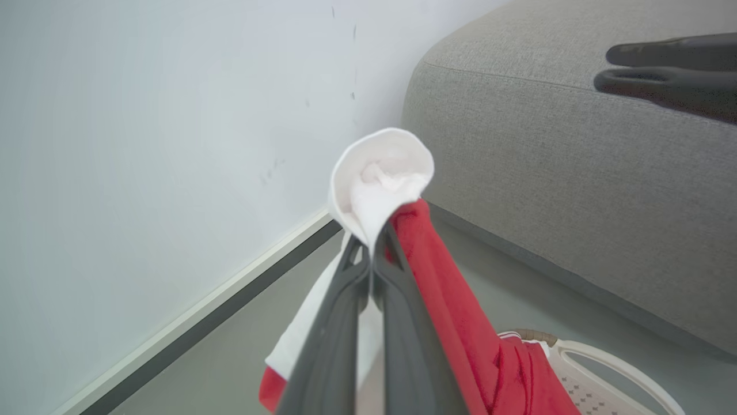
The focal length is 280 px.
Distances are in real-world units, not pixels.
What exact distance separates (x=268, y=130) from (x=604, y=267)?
481mm

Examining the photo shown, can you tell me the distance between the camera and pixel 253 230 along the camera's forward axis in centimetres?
47.4

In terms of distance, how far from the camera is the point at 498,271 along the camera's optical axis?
0.49 metres

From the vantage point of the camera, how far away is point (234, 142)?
0.39m

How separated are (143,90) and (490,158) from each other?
41.7cm

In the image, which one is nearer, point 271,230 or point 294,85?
point 294,85

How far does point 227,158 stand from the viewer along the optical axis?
39.2cm

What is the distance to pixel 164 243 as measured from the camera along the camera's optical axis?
382mm

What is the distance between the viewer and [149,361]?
42.5 centimetres

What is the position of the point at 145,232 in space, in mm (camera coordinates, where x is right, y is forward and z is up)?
(-300, 359, -19)

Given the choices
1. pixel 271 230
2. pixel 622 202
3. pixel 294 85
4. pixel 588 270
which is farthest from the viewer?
pixel 271 230

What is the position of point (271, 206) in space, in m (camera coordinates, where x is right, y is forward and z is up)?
(-0.170, 0.476, 0.021)

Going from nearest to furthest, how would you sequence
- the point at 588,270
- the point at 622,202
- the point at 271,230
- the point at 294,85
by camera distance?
1. the point at 622,202
2. the point at 588,270
3. the point at 294,85
4. the point at 271,230

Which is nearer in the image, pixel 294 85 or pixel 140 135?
pixel 140 135

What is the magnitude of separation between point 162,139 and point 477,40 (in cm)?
43.2

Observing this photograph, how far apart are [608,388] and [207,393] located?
516mm

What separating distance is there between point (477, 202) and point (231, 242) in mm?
394

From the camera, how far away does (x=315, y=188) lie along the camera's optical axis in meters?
0.53

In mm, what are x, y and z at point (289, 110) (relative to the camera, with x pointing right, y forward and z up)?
(-125, 426, 167)

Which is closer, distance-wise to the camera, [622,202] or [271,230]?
[622,202]

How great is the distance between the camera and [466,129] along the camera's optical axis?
1.204 ft

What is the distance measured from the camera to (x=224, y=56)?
1.101ft

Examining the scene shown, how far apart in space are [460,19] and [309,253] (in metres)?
0.60
